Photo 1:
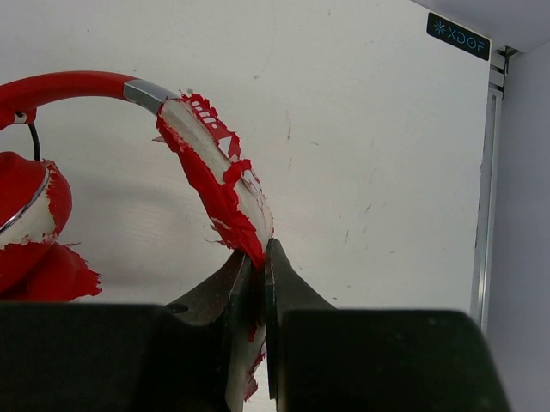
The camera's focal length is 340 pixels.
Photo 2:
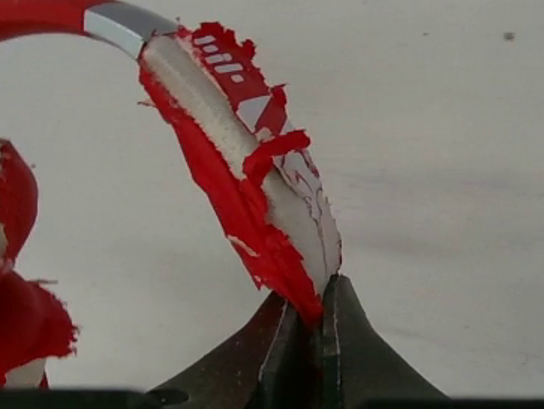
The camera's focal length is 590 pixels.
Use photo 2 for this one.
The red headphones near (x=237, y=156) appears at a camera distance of 11.9 cm.
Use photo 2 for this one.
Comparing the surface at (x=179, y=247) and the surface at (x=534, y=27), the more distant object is the surface at (x=179, y=247).
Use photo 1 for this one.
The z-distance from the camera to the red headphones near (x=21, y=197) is 14.4 cm.
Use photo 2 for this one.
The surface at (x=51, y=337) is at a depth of 19.5 cm.
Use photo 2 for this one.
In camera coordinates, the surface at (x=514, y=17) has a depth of 34.6 cm.
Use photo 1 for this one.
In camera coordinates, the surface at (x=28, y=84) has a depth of 13.0 cm.
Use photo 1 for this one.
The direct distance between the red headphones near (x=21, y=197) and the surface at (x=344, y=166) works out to 31.2 cm.
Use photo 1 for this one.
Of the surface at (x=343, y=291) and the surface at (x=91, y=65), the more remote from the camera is the surface at (x=343, y=291).
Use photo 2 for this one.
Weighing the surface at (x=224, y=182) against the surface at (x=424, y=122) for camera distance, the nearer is the surface at (x=224, y=182).
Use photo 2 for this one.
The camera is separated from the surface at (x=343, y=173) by 41.4 cm.
